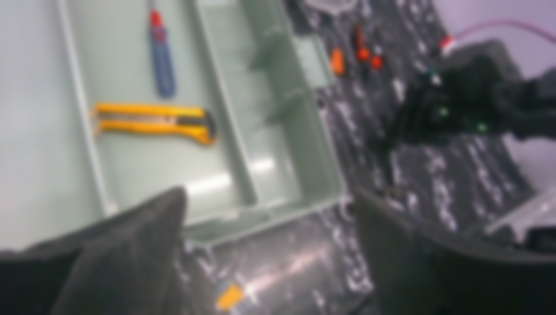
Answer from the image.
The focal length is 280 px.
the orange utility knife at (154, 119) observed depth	29.7 centimetres
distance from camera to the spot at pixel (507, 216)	61.8 centimetres
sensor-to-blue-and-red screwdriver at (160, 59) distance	31.4 centimetres
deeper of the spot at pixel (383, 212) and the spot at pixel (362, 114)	The spot at pixel (362, 114)
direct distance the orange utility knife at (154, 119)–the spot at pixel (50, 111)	9.1 centimetres
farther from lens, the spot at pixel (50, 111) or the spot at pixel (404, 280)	The spot at pixel (50, 111)
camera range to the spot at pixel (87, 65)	29.4 centimetres
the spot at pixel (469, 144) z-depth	63.9 centimetres
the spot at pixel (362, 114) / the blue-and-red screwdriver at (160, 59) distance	39.5 centimetres
